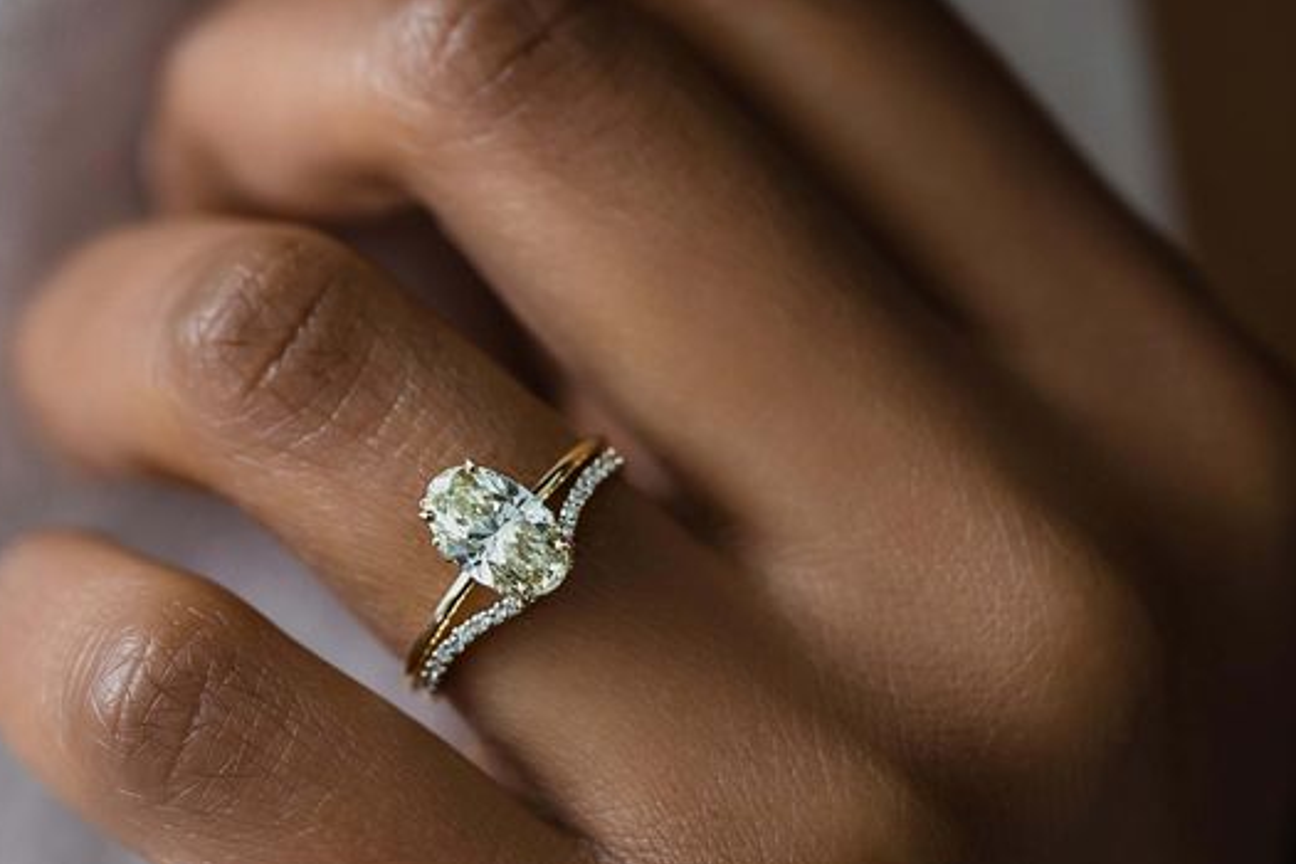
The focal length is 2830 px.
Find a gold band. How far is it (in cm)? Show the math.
Location: (487, 601)
Edge pixels: (411, 682), (606, 443)
Apparent size = sqrt((606 - 411)^2 + (682 - 443)^2) = 308 px
Actual size: about 1.9 cm
Depth = focal length * actual size / apparent size = 2830 * 1.9 / 308 = 17.5 cm
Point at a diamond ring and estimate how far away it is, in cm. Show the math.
Location: (499, 546)
Edge pixels: (408, 675), (581, 440)
Apparent size = sqrt((581 - 408)^2 + (675 - 440)^2) = 292 px
Actual size: about 1.7 cm
Depth = focal length * actual size / apparent size = 2830 * 1.7 / 292 = 16.5 cm
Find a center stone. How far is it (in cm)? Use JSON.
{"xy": [497, 531], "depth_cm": 16.8}
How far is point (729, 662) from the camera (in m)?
0.17
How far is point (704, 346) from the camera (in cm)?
17.8
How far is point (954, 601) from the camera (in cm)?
18.1
